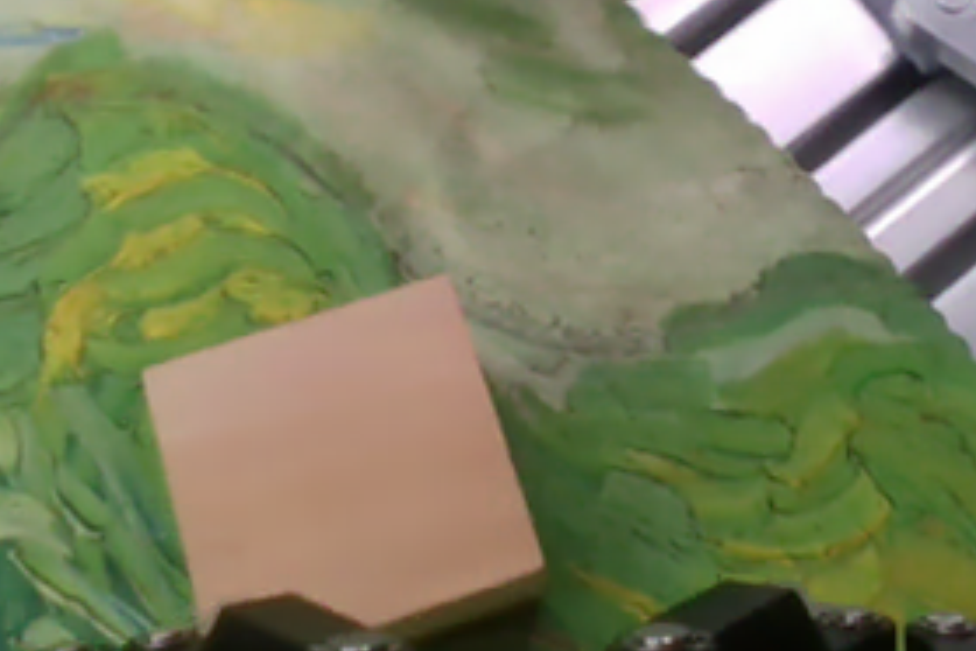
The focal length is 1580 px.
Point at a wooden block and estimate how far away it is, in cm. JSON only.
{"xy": [337, 463], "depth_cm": 28.5}
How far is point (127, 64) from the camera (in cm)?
37.4
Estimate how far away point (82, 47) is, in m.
0.38
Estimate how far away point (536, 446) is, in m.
0.34
